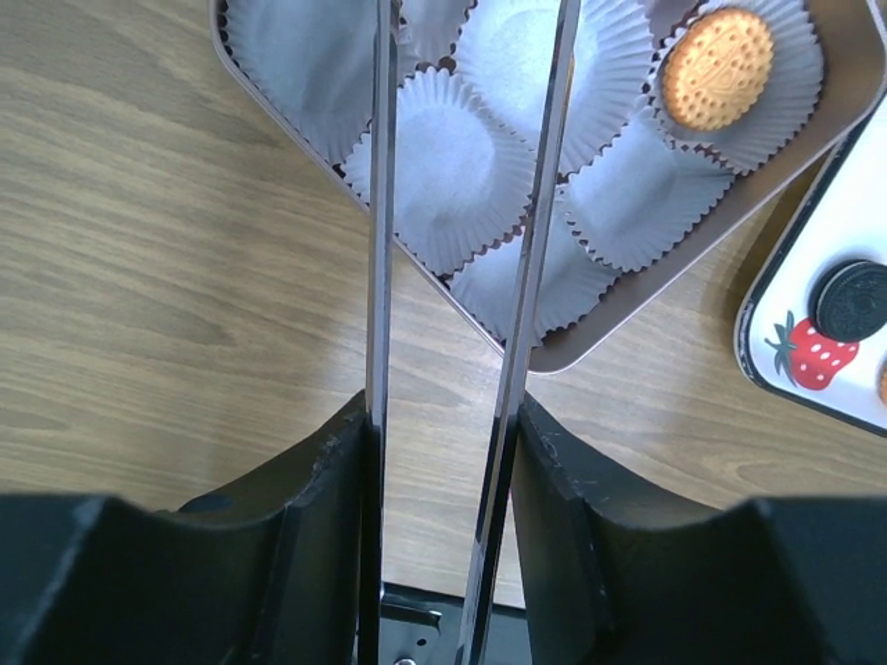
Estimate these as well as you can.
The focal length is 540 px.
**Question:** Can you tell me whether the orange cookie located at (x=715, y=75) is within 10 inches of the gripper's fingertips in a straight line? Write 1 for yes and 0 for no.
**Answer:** 1

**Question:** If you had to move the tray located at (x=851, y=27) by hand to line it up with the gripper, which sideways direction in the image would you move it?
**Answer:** left

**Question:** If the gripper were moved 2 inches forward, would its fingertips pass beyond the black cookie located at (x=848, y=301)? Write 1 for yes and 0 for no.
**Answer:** 0

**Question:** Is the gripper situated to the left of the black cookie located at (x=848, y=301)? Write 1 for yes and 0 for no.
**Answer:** 1

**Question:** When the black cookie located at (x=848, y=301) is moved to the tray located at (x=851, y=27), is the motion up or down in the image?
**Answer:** up

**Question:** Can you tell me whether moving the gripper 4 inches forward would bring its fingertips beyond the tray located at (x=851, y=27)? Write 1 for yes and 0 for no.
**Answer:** 0

